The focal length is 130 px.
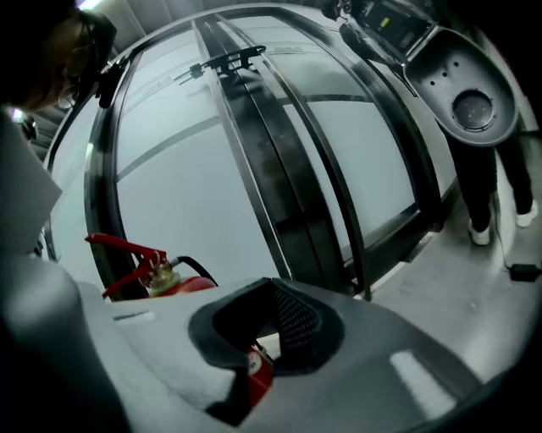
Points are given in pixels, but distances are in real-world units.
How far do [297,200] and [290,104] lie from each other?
416 millimetres

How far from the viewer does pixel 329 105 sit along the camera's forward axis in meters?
0.450

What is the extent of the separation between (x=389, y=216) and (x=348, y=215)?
0.339 metres

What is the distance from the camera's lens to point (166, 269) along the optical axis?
137 mm

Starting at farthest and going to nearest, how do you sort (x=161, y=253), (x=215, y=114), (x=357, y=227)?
1. (x=215, y=114)
2. (x=357, y=227)
3. (x=161, y=253)

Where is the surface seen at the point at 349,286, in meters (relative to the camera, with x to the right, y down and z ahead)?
(0.309, 0.286, 0.432)

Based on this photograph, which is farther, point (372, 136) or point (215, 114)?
point (372, 136)

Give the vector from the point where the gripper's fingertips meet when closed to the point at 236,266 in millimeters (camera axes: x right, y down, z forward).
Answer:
(-113, 118, 293)

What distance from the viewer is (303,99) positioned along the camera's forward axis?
1.093 ft

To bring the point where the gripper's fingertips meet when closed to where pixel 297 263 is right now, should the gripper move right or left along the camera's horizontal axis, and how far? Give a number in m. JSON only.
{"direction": "right", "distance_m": 0.092}

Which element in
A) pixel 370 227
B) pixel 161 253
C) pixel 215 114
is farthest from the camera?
pixel 370 227

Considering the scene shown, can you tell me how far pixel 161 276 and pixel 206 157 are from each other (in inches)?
15.88

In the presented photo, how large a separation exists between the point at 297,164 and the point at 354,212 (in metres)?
0.242

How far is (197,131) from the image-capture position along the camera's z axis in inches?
15.55

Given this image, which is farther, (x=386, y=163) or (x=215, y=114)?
(x=386, y=163)

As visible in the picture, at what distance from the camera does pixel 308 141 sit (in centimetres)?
42.8

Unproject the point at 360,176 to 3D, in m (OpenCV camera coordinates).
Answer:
(0.361, -0.162, 0.454)

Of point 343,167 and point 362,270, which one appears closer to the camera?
point 362,270

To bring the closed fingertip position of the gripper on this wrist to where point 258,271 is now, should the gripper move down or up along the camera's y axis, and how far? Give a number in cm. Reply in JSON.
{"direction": "down", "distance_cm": 13.3}

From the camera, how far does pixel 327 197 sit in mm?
431

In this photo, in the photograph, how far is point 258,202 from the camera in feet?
1.061

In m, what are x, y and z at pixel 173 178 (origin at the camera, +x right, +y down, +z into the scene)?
(-0.359, -0.136, 0.383)

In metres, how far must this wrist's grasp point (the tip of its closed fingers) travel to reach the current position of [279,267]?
0.242

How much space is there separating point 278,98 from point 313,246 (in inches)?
24.06

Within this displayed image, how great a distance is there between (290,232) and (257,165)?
24.8 cm

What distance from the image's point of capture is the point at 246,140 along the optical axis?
15.94 inches

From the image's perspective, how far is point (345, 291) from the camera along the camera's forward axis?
0.433 m
